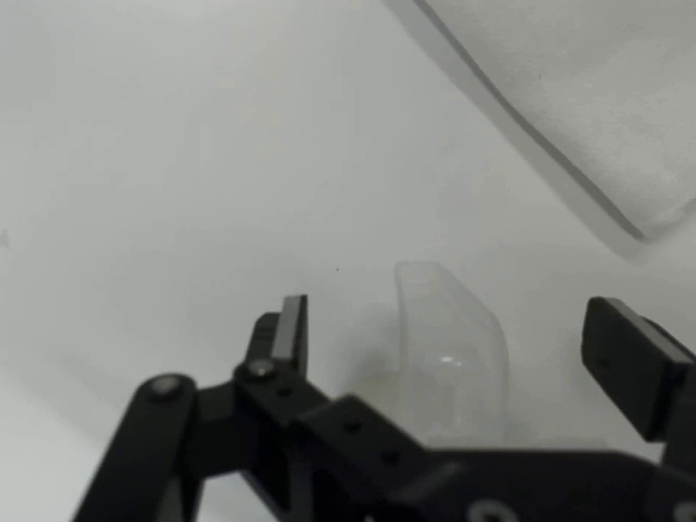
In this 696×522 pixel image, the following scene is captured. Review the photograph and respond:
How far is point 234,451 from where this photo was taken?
11.4 centimetres

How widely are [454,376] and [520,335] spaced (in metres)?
0.032

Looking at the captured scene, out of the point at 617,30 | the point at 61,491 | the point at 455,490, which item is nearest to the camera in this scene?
the point at 455,490

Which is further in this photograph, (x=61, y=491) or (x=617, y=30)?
(x=61, y=491)

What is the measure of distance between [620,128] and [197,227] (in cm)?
16.5

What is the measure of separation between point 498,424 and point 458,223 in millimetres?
83

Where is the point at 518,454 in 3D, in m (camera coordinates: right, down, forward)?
(0.030, 0.035, 0.098)

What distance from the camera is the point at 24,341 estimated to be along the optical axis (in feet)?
0.720

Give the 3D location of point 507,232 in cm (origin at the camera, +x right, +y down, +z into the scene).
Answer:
(6.3, -1.2, 21.7)

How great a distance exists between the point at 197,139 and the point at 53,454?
0.472 feet

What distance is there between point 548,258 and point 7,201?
0.214 meters

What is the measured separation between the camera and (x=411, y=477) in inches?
3.25

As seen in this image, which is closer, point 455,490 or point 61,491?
point 455,490

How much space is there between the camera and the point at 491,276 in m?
0.219

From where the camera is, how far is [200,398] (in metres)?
0.110

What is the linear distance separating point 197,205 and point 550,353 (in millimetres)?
154

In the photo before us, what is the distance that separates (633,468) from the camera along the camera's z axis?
0.094 meters

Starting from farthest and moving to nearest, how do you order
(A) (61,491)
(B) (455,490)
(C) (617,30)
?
(A) (61,491)
(C) (617,30)
(B) (455,490)

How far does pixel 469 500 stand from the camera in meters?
0.076

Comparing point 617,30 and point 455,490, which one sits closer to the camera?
point 455,490

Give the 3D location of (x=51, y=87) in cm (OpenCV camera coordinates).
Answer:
(-11.3, -6.6, 20.7)

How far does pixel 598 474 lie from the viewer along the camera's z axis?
9.2 centimetres

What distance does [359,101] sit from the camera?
20.9 centimetres
